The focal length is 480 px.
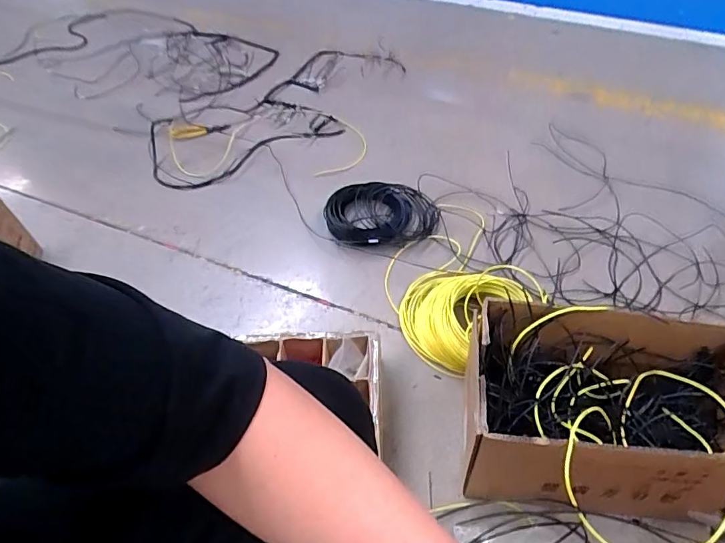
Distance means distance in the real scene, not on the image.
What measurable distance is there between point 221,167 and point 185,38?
30.59 inches

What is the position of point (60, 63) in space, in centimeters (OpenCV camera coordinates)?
(-99.3, -68.8, 166.6)

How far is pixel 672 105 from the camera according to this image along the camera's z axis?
4.589 ft

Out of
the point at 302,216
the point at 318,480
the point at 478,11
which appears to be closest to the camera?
the point at 318,480

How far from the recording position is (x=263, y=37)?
1693 millimetres

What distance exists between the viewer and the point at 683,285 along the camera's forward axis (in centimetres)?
97.8

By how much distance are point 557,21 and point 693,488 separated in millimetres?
1736

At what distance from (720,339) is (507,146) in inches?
38.93

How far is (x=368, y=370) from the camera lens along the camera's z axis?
0.806m

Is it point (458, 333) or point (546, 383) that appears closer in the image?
point (546, 383)

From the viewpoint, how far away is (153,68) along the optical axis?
1.575m

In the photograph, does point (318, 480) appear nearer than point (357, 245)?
Yes

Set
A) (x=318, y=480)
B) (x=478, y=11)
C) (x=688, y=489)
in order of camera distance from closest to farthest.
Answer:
(x=318, y=480) < (x=688, y=489) < (x=478, y=11)

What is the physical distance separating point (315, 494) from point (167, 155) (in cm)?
130.4

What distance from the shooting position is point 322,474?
0.880 ft

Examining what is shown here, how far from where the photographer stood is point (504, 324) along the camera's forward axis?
713 millimetres

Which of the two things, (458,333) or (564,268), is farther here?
(564,268)

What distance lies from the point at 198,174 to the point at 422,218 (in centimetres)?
59.8

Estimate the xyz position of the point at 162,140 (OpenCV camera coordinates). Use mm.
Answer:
(-561, -370, 1400)

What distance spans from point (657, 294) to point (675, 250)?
14.7cm

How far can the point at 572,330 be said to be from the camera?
70.3 cm

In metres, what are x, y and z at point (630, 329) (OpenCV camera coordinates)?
(0.395, 0.086, 0.684)

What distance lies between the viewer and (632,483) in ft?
2.035
